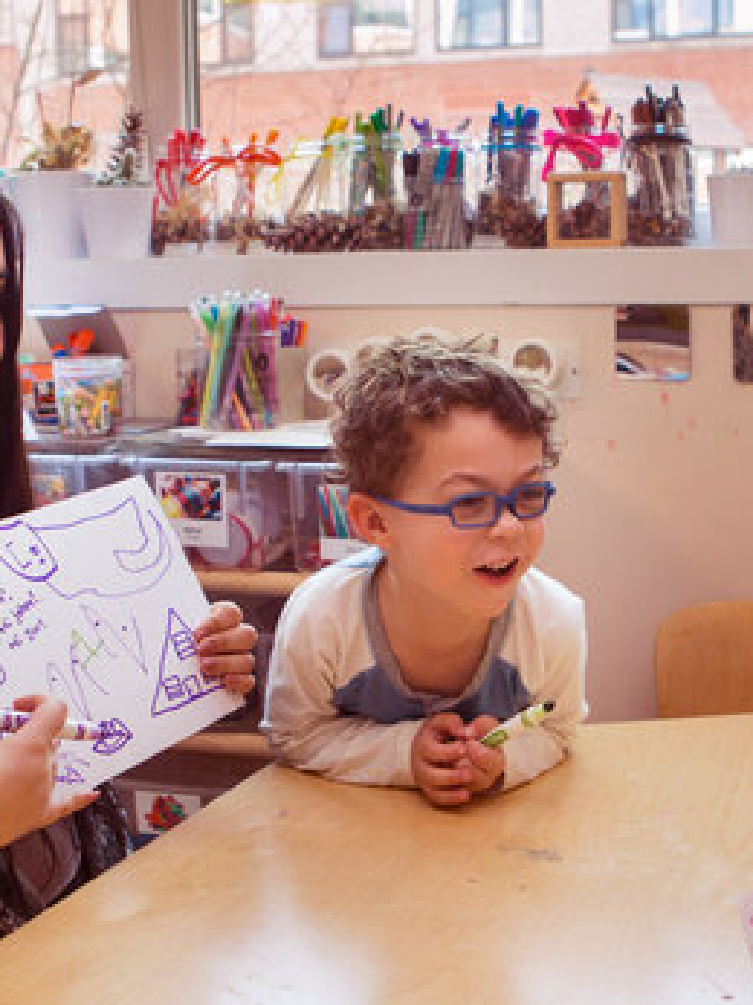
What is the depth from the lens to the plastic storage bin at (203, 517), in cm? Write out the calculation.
Edges: (137, 474), (280, 474)
Physical size across the view ≈ 25.7 cm
Size in pixels = 280 - 137 = 143 px
Focal length ≈ 1500 px
Distance from the camera = focal length * physical size / size in pixels = 1500 * 25.7 / 143 = 269.6 cm
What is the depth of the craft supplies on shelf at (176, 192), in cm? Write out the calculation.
Edges: (180, 129), (180, 247)
Physical size across the view ≈ 24.2 cm
Size in pixels = 247 - 129 = 118 px
Distance from the camera = focal length * physical size / size in pixels = 1500 * 24.2 / 118 = 307.6 cm
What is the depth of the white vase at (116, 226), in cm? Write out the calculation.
Edges: (79, 220), (153, 220)
Physical size across the view ≈ 15.1 cm
Size in pixels = 153 - 79 = 74 px
Distance from the camera = focal length * physical size / size in pixels = 1500 * 15.1 / 74 = 306.1 cm
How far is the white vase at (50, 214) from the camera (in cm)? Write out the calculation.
Edges: (52, 170), (52, 258)
Physical size across the view ≈ 18.2 cm
Size in pixels = 258 - 170 = 88 px
Distance from the camera = focal length * physical size / size in pixels = 1500 * 18.2 / 88 = 310.2 cm
